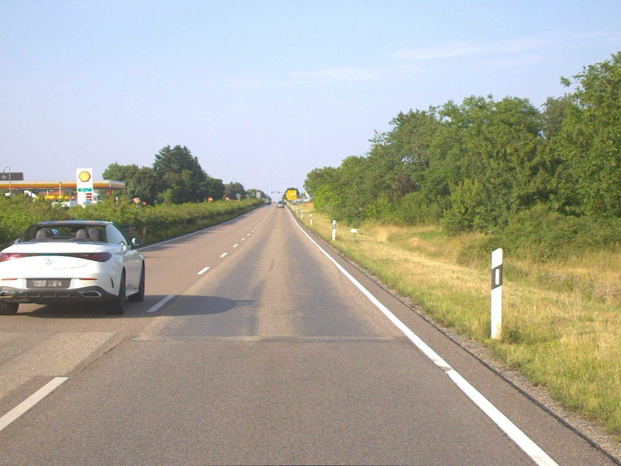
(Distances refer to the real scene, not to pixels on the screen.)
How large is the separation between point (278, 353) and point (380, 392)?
309 cm

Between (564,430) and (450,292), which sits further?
(450,292)

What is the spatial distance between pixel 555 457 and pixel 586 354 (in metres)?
6.69

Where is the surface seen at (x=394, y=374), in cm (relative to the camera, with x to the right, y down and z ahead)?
(79, 132, 1247)

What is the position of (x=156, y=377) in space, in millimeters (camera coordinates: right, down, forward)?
(-1409, 1313, 12147)

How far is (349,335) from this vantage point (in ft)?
54.4

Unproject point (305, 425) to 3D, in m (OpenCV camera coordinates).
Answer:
(-0.04, 1.37, 9.56)

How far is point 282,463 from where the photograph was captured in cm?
811

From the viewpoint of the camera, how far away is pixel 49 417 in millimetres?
9927

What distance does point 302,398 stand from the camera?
35.9 feet

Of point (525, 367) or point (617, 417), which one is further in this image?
point (525, 367)

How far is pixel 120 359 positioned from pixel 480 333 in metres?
5.10

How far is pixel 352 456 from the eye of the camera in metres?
8.42

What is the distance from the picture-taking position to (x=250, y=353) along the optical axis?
47.0 ft

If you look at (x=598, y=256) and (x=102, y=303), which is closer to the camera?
(x=102, y=303)

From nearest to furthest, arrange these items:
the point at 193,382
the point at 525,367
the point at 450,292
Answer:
the point at 193,382 → the point at 525,367 → the point at 450,292

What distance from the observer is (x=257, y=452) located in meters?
8.53

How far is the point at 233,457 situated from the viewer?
8292 mm

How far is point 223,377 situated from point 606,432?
3932 mm

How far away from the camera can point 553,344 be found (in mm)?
16473

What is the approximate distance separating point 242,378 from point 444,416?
2837mm

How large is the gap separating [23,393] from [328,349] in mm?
4579

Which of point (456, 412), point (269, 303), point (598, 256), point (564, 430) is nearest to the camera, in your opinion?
point (564, 430)
